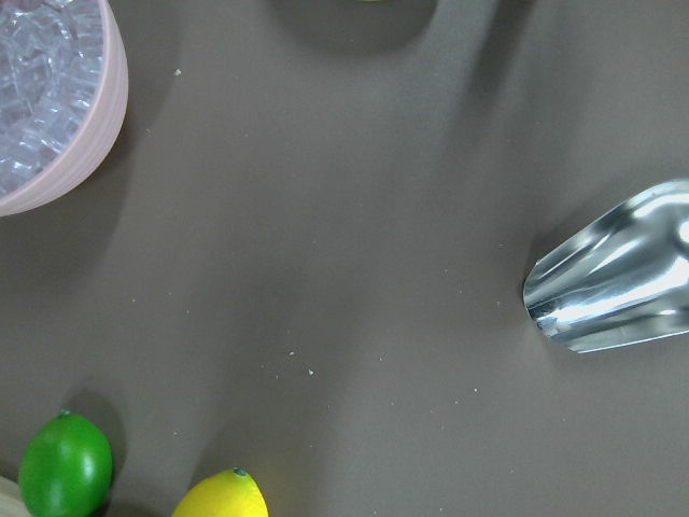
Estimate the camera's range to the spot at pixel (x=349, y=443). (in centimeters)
35.6 cm.
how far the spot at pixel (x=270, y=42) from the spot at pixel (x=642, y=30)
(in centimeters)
28.2 cm.
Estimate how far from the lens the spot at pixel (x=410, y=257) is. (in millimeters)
365 mm.
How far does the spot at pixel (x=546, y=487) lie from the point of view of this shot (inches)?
13.8 in.
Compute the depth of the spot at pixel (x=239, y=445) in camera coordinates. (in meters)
0.357 m.
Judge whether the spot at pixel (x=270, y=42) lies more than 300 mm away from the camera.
Yes.
